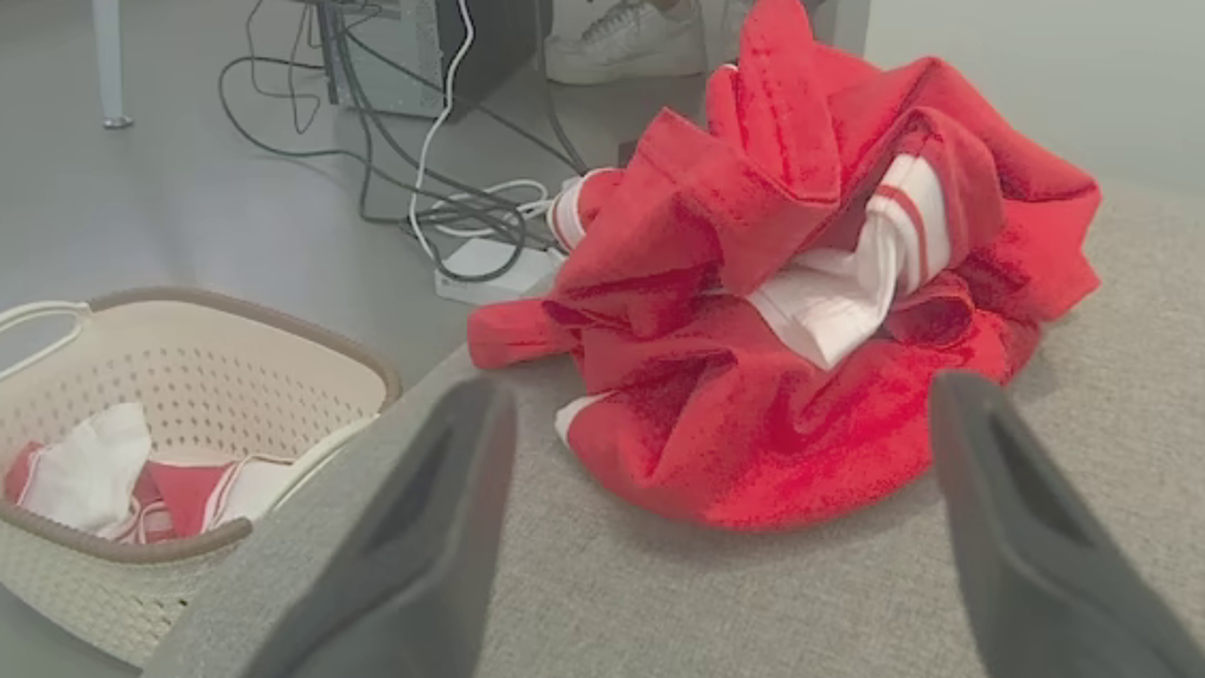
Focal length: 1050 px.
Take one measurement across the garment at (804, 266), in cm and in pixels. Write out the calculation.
Physical span ≈ 17.1 cm
Edge pixels: (601, 481), (974, 88)
Span in the image = √((974 - 601)² + (481 - 88)²) = 542 px
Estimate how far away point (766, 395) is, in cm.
28.8
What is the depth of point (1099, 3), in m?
0.833
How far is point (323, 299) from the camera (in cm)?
118.2
